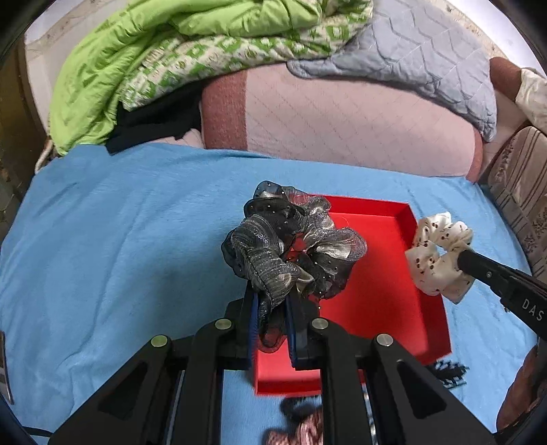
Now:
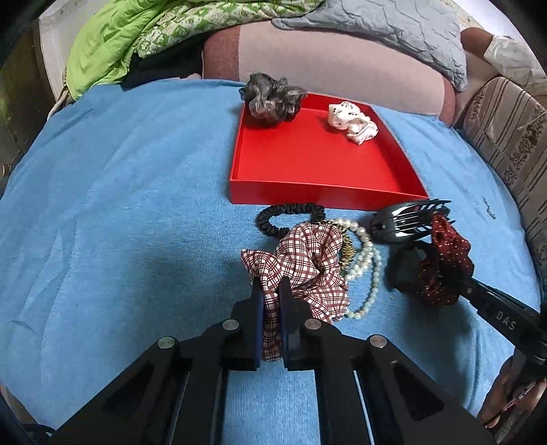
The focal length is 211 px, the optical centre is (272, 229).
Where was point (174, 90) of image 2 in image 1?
[169, 165]
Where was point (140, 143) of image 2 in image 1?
[134, 276]
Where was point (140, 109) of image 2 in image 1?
[128, 199]
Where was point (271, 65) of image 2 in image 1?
[287, 130]
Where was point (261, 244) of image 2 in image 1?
[285, 426]
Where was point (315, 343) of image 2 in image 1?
on the gripper
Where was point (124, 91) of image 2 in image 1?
[112, 156]
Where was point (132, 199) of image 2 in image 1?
hidden
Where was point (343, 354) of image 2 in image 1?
on the gripper
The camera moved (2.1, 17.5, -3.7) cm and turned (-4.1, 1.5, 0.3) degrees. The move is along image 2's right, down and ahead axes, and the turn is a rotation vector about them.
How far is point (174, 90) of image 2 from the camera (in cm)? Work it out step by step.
In image 1: (169, 165)
Lens distortion: too large to triangulate
Estimated depth ≈ 36.6 cm
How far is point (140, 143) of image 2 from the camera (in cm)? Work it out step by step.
In image 1: (134, 276)
Lens distortion: too large to triangulate
Estimated depth ≈ 25.8 cm
